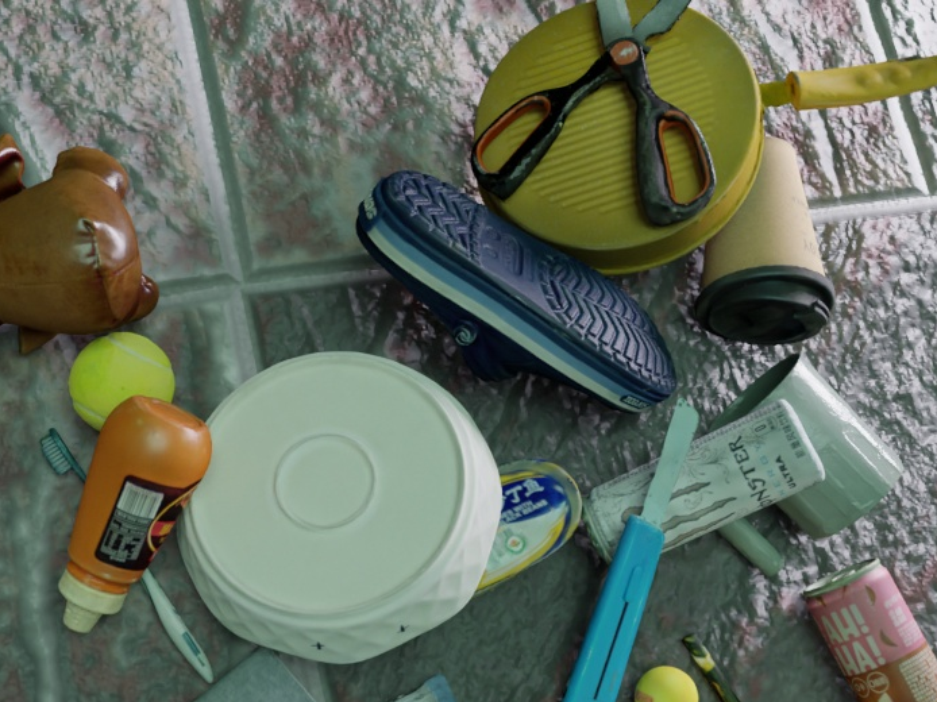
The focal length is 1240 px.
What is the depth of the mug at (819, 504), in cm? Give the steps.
Edge pixels: (720, 534), (854, 412)
Actual span across the view ≈ 12.5 cm
Span in pixels = sqrt((854 - 720)^2 + (534 - 412)^2) = 181 px
Distance from the camera = focal length * actual span / span in pixels = 1240 * 12.5 / 181 = 85.6 cm
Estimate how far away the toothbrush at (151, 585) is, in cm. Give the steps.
Edge pixels: (45, 434), (210, 682)
Actual span across the view ≈ 18.8 cm
Span in pixels = sqrt((210 - 45)^2 + (682 - 434)^2) = 298 px
Distance from the camera = focal length * actual span / span in pixels = 1240 * 18.8 / 298 = 78.2 cm
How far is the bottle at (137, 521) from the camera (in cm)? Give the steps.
Edge pixels: (185, 410), (65, 626)
Actual span across the view ≈ 14.9 cm
Span in pixels = sqrt((185 - 65)^2 + (626 - 410)^2) = 247 px
Distance from the camera = focal length * actual span / span in pixels = 1240 * 14.9 / 247 = 74.8 cm
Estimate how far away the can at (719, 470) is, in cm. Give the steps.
Edge pixels: (592, 543), (809, 437)
Actual span across the view ≈ 15.6 cm
Span in pixels = sqrt((809 - 592)^2 + (543 - 437)^2) = 242 px
Distance from the camera = focal length * actual span / span in pixels = 1240 * 15.6 / 242 = 79.9 cm
